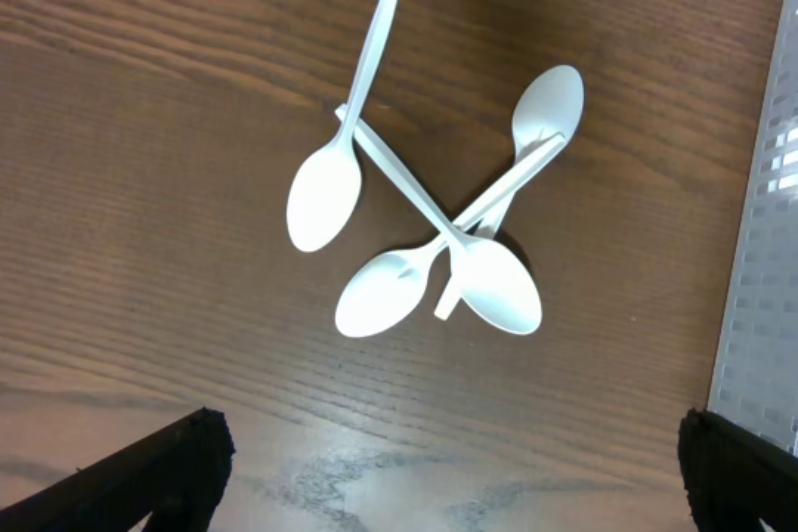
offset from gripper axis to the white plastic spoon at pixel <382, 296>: 4 cm to the left, 6 cm down
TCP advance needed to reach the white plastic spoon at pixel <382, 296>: 17 cm
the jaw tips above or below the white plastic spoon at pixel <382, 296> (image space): below
